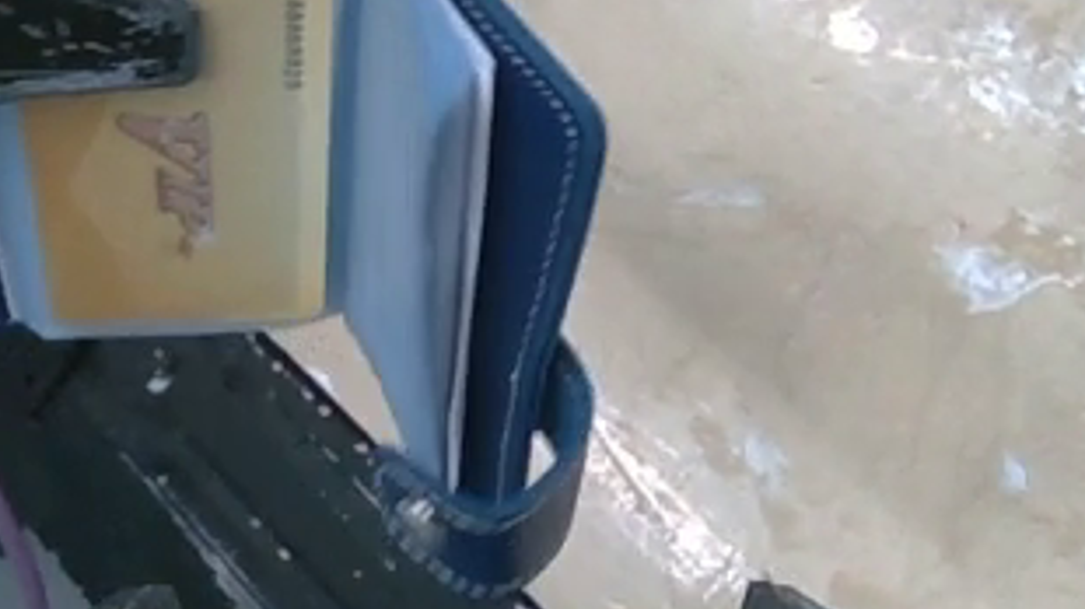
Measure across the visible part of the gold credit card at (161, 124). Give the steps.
Physical size ~ 5.3 cm
Opposite edges: (22, 124), (330, 124)
Size in pixels = 330 - 22 = 308 px
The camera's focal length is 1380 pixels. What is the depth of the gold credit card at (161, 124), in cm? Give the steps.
Distance from the camera = focal length * physical size / size in pixels = 1380 * 5.3 / 308 = 23.7 cm
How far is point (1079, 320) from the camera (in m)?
0.316
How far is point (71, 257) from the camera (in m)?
0.258
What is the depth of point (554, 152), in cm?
18.4
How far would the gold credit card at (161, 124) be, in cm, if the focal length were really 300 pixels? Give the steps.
Distance from the camera = focal length * physical size / size in pixels = 300 * 5.3 / 308 = 5.2 cm
